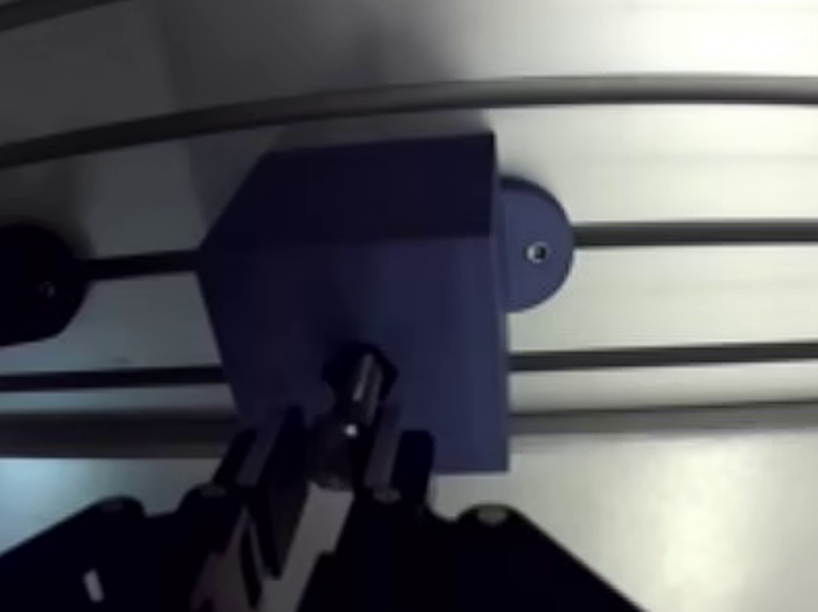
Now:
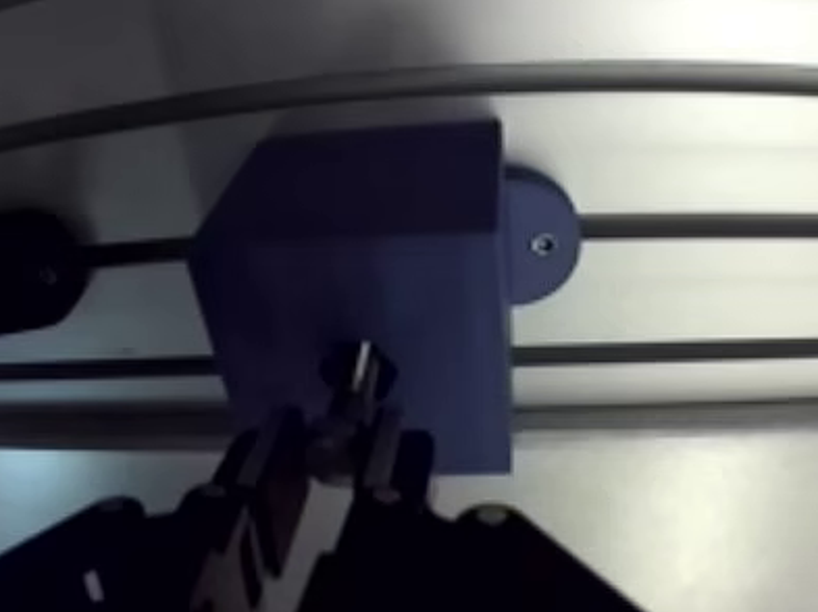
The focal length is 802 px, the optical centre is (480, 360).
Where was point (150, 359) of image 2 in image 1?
[148, 369]
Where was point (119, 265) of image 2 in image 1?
[120, 278]
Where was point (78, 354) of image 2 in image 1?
[78, 366]
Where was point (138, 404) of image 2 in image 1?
[136, 414]
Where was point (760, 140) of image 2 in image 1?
[735, 149]
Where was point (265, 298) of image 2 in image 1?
[254, 309]
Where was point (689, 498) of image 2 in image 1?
[675, 500]
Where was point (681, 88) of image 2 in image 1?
[656, 100]
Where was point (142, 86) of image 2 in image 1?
[136, 105]
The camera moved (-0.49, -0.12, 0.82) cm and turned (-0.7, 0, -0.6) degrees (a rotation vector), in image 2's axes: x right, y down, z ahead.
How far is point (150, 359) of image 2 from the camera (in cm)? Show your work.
Match in image 1: (148, 369)
Lens distortion: too large to triangulate
Estimated depth ≈ 29.6 cm
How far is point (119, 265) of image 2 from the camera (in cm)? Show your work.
Match in image 1: (120, 278)
Lens distortion: too large to triangulate
Estimated depth ≈ 26.4 cm
